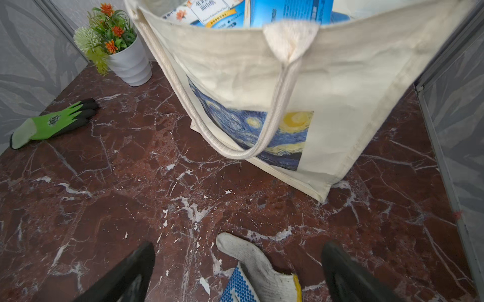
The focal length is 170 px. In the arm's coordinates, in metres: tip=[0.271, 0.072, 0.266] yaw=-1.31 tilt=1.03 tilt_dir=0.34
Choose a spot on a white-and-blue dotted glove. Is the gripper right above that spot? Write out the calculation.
White-and-blue dotted glove: pixel (256, 271)
Spot straight below the gripper: (254, 260)
Error right in the picture ≈ 0.003 m
Error up in the picture ≈ -0.016 m
Picture right, in the arm's axes = (cos(yaw), sin(yaw)) = (cos(-1.31), sin(-1.31)) = (0.258, -0.966)
Picture up, in the arm's axes = (-sin(yaw), cos(yaw)) = (0.966, 0.258)
Move = error right × picture right + error up × picture up = 0.003 × (0.258, -0.966) + (-0.016) × (0.966, 0.258) = (-0.015, -0.007) m
New position = tip + move = (0.271, 0.072) + (-0.015, -0.007) = (0.256, 0.065) m
Length of the move = √((-0.015)² + (-0.007)²) = 0.017 m
Lined up (within 0.02 m)? 0.017 < 0.02, so yes
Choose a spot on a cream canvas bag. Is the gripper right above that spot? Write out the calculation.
Cream canvas bag: pixel (327, 86)
Spot straight below the gripper: (254, 260)
Error right in the picture ≈ 0.083 m
Error up in the picture ≈ 0.124 m
Picture right, in the arm's axes = (cos(yaw), sin(yaw)) = (cos(-1.31), sin(-1.31)) = (0.258, -0.966)
Picture up, in the arm's axes = (-sin(yaw), cos(yaw)) = (0.966, 0.258)
Move = error right × picture right + error up × picture up = 0.083 × (0.258, -0.966) + 0.124 × (0.966, 0.258) = (0.141, -0.048) m
New position = tip + move = (0.271, 0.072) + (0.141, -0.048) = (0.412, 0.024) m
Length of the move = √(0.141² + (-0.048)²) = 0.149 m
Lined up (within 0.02 m)? 0.149 ≥ 0.02, so no
